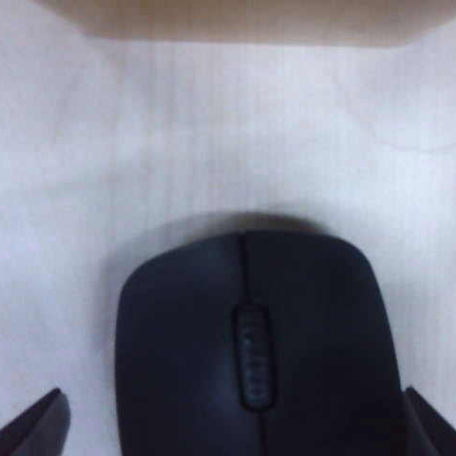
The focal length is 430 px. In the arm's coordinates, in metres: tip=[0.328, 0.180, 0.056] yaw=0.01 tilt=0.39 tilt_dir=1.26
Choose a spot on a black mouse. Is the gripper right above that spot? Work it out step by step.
Black mouse: at (242, 382)
Where the gripper would land: (233, 394)
Error right in the picture ≈ 0.001 m
Error up in the picture ≈ 0.008 m
Picture right, in the arm's axes = (cos(yaw), sin(yaw)) = (cos(0.01), sin(0.01)) = (1.000, 0.010)
Picture up, in the arm's axes = (-sin(yaw), cos(yaw)) = (-0.010, 1.000)
Move = error right × picture right + error up × picture up = 0.001 × (1.000, 0.010) + 0.008 × (-0.010, 1.000) = (0.001, 0.008) m
Target = tip + move = (0.328, 0.180) + (0.001, 0.008) = (0.329, 0.188) m
Length of the move = √(0.001² + 0.008²) = 0.008 m
Lined up (within 0.02 m)? 0.008 < 0.02, so yes
